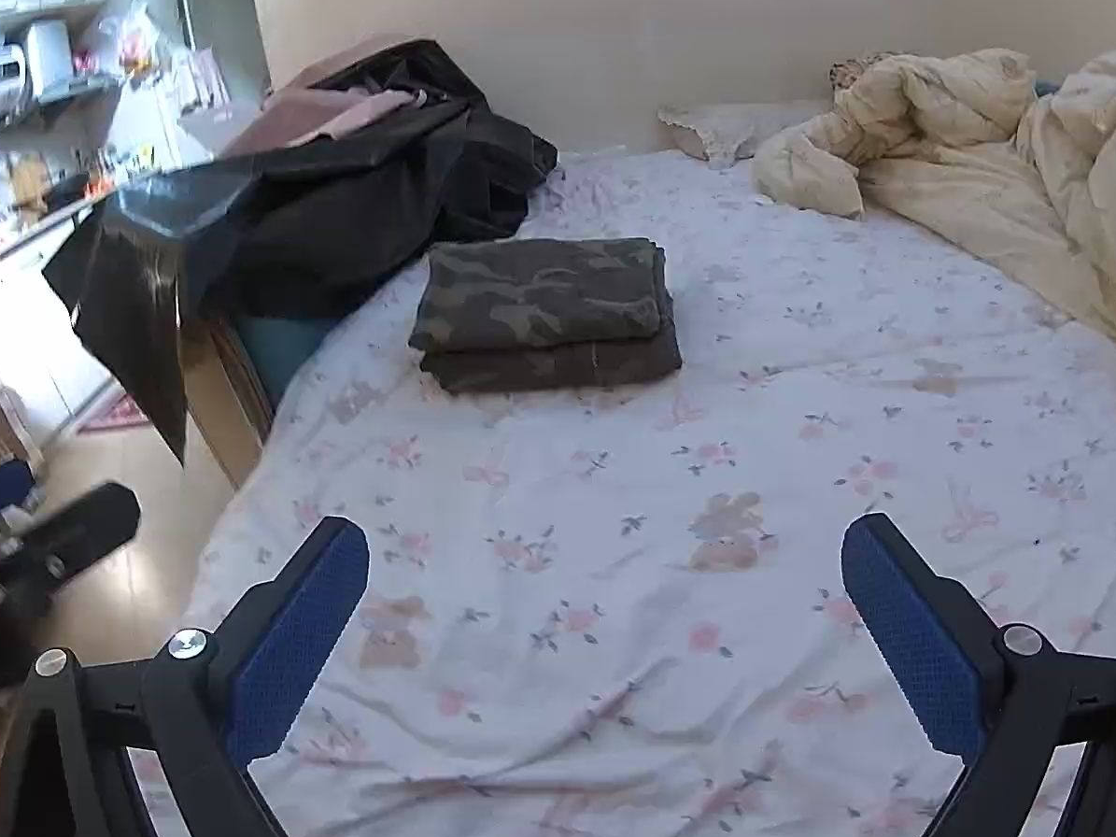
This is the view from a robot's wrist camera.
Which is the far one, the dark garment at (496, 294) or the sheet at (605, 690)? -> dark garment
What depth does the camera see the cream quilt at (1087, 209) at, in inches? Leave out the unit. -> 20.5
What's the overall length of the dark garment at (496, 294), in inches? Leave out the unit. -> 9.6
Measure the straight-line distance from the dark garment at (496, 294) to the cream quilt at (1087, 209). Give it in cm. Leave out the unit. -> 71.9
